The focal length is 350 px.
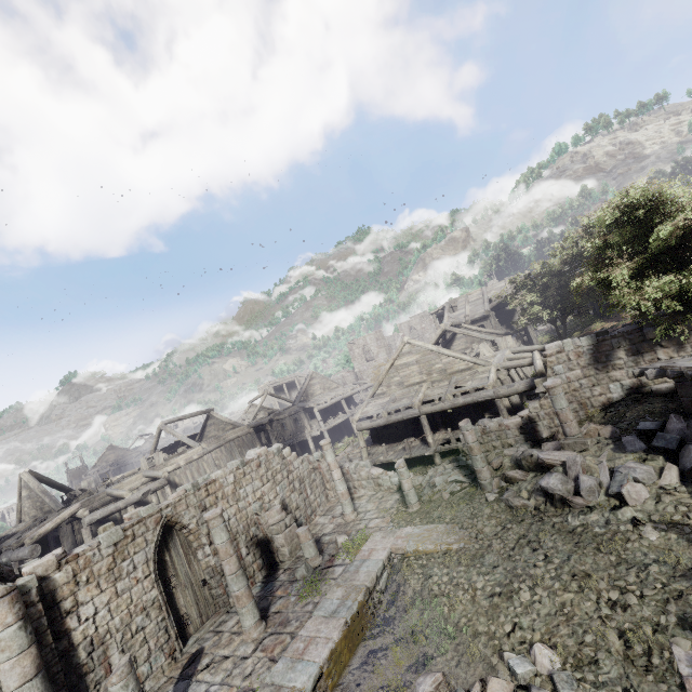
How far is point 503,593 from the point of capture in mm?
8891

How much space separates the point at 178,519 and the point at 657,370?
53.8ft

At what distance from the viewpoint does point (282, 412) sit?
1542 inches

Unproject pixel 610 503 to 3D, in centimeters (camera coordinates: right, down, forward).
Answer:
(723, 430, 946)

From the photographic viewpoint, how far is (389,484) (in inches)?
734

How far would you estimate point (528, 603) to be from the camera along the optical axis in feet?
27.1

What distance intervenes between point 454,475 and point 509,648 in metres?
8.34

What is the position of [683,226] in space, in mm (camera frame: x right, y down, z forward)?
(11681, -4130, 11961)

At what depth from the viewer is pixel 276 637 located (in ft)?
33.8

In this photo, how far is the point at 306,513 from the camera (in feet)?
59.1

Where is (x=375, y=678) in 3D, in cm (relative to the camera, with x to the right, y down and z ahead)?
(70, 788, 820)

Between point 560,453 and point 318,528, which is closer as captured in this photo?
point 560,453

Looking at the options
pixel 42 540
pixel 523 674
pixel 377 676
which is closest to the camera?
pixel 523 674

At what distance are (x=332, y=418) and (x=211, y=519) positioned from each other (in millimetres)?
26410

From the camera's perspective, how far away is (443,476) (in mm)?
16000

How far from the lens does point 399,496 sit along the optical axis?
1755 centimetres

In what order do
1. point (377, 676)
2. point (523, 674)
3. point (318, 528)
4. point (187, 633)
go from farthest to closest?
point (318, 528) → point (187, 633) → point (377, 676) → point (523, 674)

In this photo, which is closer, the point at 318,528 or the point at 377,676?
the point at 377,676

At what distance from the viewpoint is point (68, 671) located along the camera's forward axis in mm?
9016

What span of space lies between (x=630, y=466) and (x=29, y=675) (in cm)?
1598

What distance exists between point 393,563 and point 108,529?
9.56 meters

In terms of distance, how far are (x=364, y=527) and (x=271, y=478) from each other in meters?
4.93

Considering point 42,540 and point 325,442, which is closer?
point 325,442
